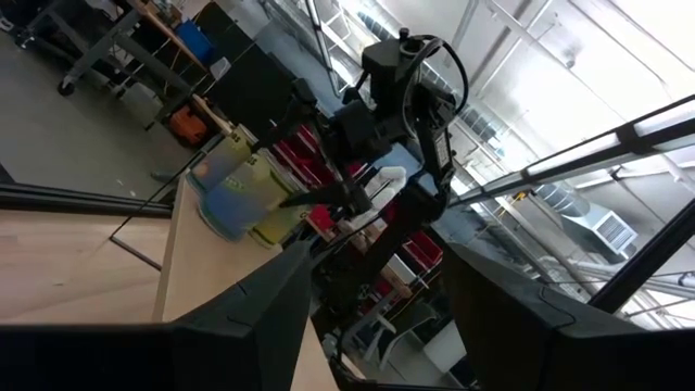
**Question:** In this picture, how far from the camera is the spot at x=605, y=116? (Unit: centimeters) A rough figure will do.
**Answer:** 297 centimeters or so.

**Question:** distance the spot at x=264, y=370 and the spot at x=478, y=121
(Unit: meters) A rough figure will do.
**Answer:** It comes to 4.44 meters.

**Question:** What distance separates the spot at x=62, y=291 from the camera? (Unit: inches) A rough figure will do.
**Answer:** That's 14 inches.

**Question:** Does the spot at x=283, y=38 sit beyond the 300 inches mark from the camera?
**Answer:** no

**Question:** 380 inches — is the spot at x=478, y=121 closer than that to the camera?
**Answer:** yes

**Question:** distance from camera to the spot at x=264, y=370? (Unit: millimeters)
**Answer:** It's roughly 63 millimeters from the lens.

